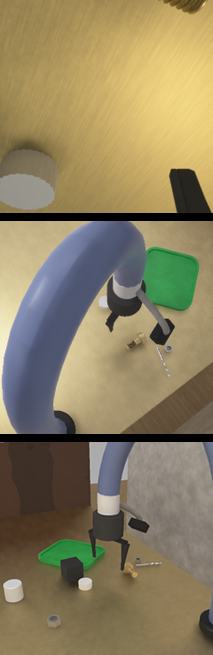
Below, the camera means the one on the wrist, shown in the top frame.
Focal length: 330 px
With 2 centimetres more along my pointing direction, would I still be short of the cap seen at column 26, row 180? Yes.
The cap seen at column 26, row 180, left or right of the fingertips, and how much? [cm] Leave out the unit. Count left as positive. 1.7
